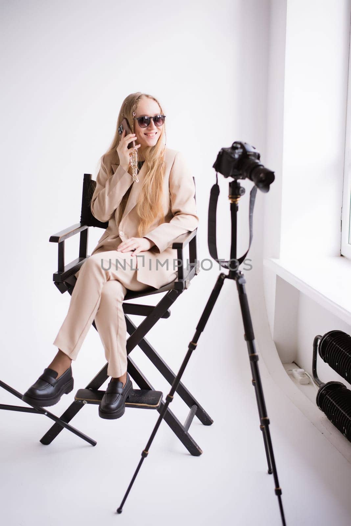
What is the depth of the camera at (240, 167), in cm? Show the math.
Opposite edges: (217, 155), (275, 177)
True size ≈ 20.0 cm
Apparent size = √((275 - 217)² + (177 - 155)²) = 62 px
Focal length ≈ 490 px
Distance = focal length × true size / apparent size = 490 × 20.0 / 62 = 158.1 cm
